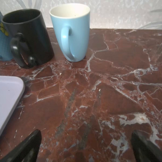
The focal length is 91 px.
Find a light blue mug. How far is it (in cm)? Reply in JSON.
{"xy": [72, 30], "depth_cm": 17.5}
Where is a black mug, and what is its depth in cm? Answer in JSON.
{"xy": [31, 36], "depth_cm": 19.1}
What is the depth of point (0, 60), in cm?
25.9
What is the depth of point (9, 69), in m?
0.239
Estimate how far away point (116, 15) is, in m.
0.366
